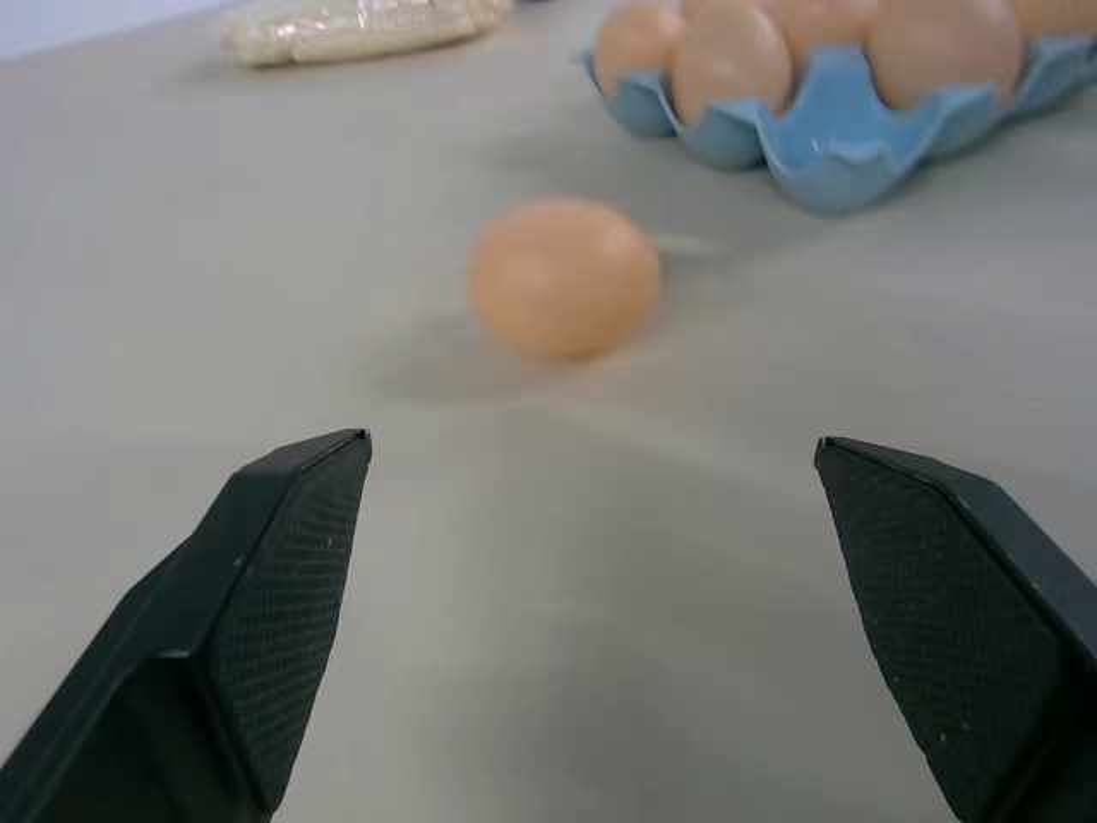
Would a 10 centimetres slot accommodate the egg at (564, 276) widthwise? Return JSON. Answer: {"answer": true}
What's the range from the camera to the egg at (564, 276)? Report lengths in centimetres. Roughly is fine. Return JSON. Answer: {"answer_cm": 16}
